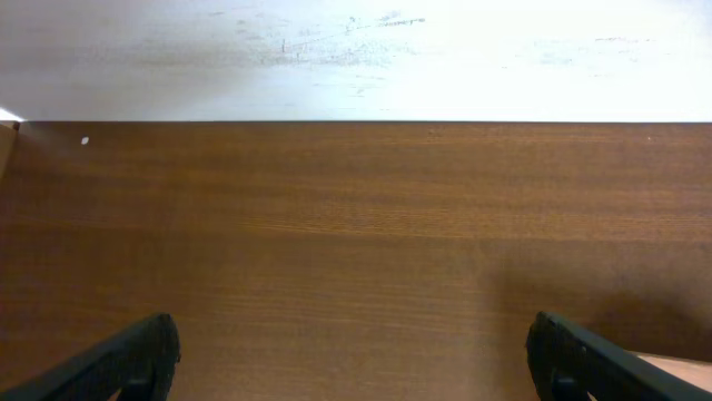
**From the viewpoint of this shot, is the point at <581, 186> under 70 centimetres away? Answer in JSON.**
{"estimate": true}

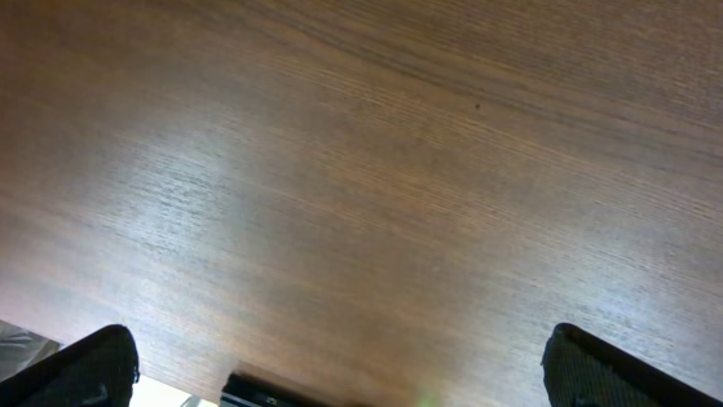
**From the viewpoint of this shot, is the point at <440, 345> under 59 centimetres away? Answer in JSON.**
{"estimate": true}

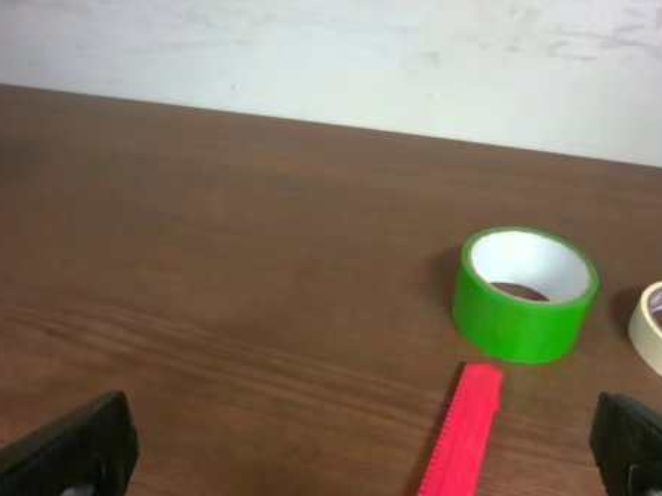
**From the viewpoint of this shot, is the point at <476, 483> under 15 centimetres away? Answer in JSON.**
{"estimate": false}

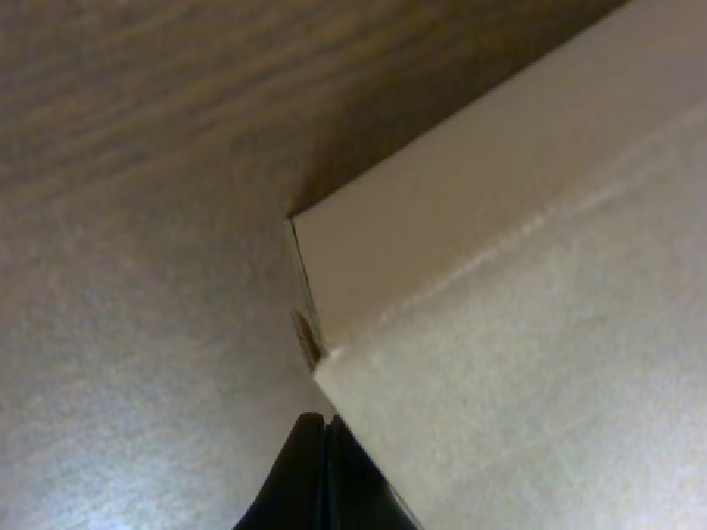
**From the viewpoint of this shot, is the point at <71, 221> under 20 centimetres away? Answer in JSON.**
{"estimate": true}

